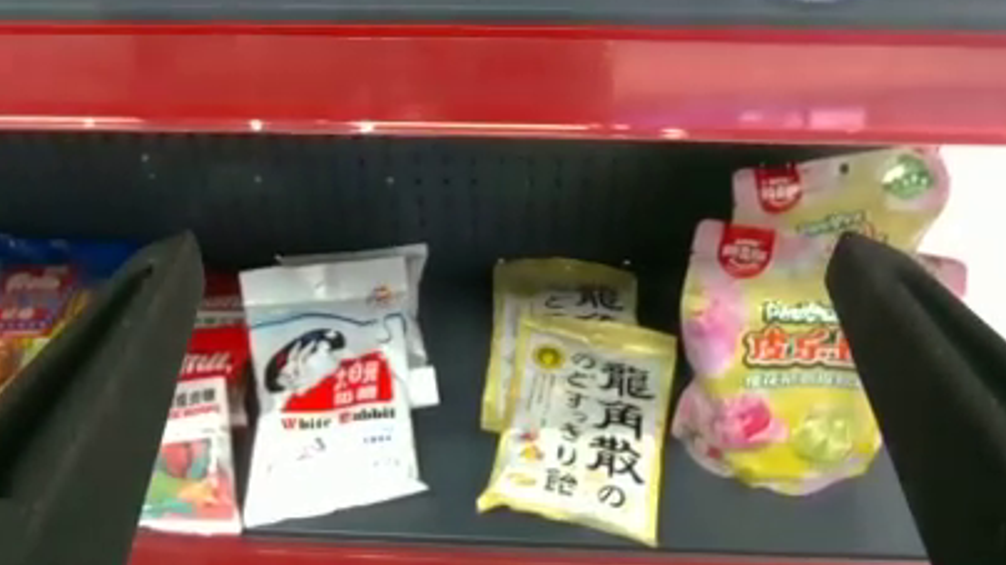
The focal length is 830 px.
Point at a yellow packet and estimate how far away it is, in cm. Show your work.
Pixel: (576, 474)
Opposite edges: (512, 409), (661, 439)
Span in pixels = √((661 − 512)² + (439 − 409)²) = 152 px
Actual span ≈ 11.8 cm
Distance = focal length × actual span / span in pixels = 830 × 11.8 / 152 = 64.4 cm
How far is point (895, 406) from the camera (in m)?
0.109
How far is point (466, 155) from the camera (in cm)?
71.3
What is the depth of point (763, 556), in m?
0.600
